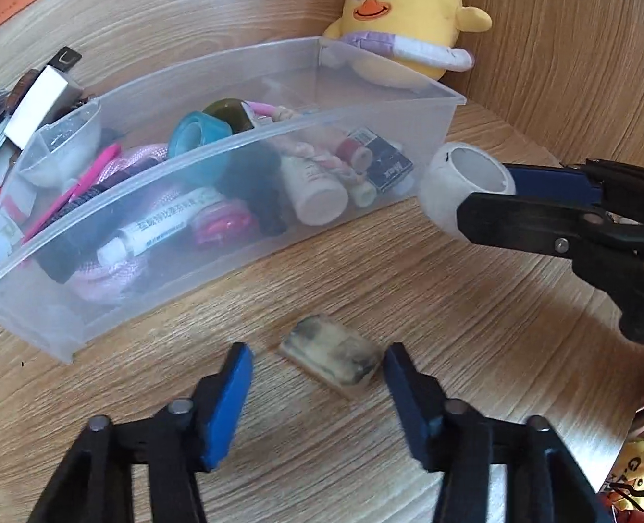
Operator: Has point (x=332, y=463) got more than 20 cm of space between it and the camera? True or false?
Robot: false
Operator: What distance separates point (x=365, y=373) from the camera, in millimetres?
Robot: 111 mm
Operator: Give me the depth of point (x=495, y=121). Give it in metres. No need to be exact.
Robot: 0.28 m
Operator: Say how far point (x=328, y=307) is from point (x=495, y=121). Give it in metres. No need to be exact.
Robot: 0.32 m
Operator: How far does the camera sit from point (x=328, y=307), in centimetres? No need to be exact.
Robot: 14 cm
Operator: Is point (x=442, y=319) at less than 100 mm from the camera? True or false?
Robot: false
